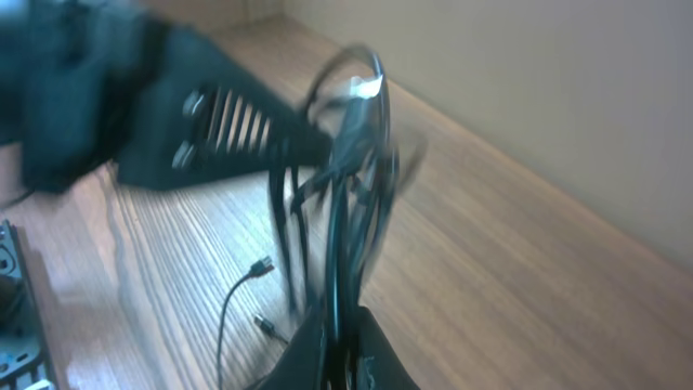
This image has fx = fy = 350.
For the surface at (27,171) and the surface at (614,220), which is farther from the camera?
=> The surface at (614,220).
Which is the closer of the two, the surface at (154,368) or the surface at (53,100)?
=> The surface at (53,100).
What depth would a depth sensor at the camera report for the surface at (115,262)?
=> 0.491 m.
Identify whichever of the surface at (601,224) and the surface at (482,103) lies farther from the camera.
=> The surface at (482,103).
